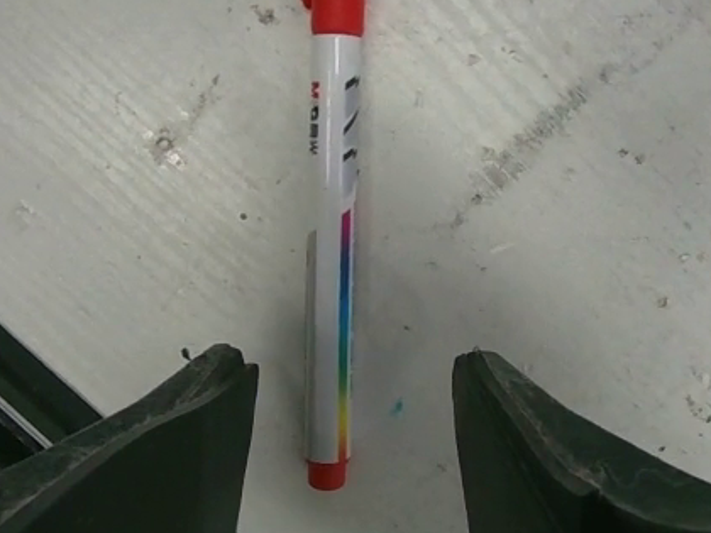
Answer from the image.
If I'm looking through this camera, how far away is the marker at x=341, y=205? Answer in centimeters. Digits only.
16.2
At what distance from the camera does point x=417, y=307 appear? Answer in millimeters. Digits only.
168
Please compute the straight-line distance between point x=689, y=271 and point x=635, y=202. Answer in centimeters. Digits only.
2.0
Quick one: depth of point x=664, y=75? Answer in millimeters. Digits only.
156
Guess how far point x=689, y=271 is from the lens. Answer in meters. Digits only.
0.163
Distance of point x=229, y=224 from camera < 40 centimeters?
yes
